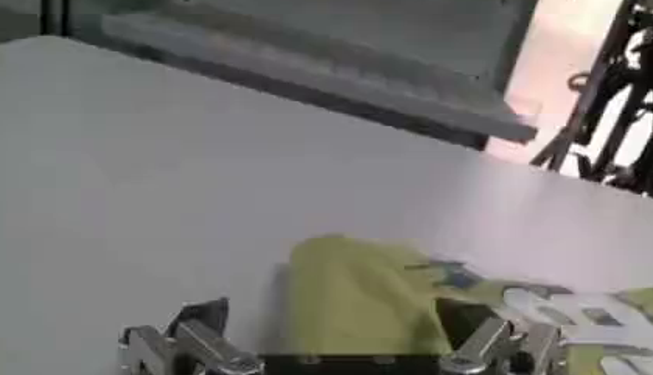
- Pixel (586, 19) and pixel (443, 252): which of them is farther from the lens? Format: JSON
- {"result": "pixel (586, 19)"}
- Is the gap between the camera and pixel (16, 358) smaller than 40 cm? Format: JSON
- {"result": true}
- Which of these two is further from the camera: pixel (171, 296), pixel (495, 112)? Format: JSON
- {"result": "pixel (495, 112)"}
- From the camera, how far is pixel (257, 153)? (in centimeters) Format: JSON
- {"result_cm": 40.9}
- So how far away from us is pixel (202, 196) in this picture? (in centimeters) Format: JSON
- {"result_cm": 32.1}
- How far apart, point to point, are pixel (171, 296) and pixel (495, 112)? (in centimeters) Format: JSON
- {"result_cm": 95.1}
- Please give distance of pixel (16, 358) from pixel (202, 196). (in centimeters) Format: JSON
- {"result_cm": 15.6}
